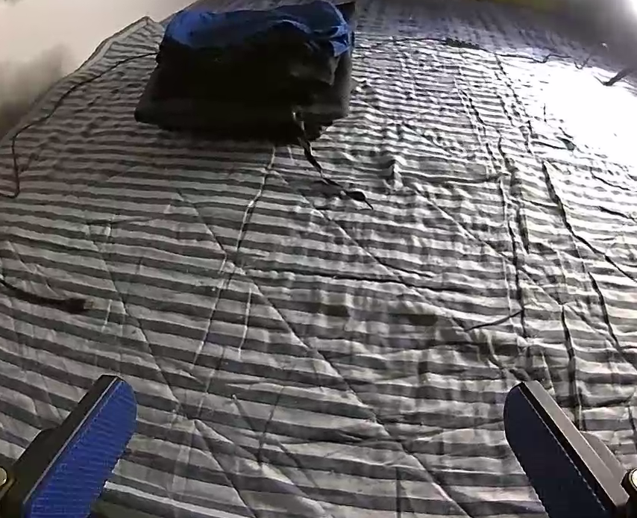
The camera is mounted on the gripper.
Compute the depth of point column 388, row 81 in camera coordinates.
27.0 inches

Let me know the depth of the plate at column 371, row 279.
I can't see the plate here.

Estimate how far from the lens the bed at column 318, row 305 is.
14.5 inches

